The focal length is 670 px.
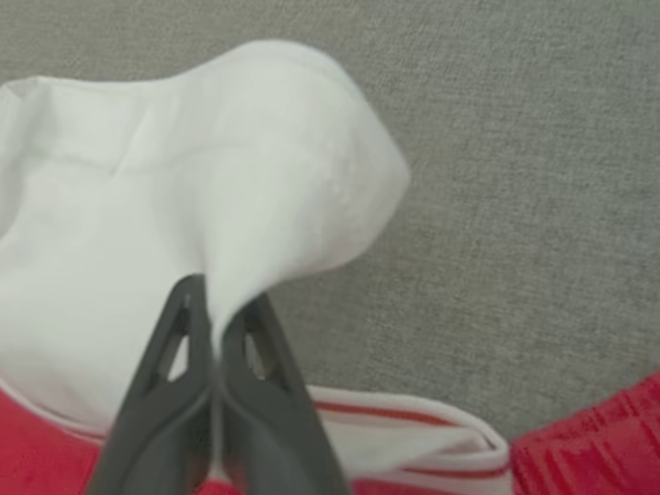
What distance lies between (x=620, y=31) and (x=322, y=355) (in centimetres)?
13.3

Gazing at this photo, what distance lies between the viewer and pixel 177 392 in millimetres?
77

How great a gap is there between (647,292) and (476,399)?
0.047 m

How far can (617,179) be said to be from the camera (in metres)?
0.189

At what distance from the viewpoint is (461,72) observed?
8.52 inches

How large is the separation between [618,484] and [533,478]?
1.6cm

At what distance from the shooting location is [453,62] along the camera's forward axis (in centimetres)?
21.9

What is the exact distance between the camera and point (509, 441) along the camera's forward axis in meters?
0.156

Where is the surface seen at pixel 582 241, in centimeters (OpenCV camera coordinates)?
(6.1, -0.1, 18.0)

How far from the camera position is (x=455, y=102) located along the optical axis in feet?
0.688

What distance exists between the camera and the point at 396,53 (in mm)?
225

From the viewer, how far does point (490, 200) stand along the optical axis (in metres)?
0.190

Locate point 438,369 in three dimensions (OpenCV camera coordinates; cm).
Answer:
(2.5, 2.9, 16.8)

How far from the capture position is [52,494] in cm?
16.7

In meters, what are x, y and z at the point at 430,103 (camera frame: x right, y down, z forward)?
(0.029, -0.043, 0.211)
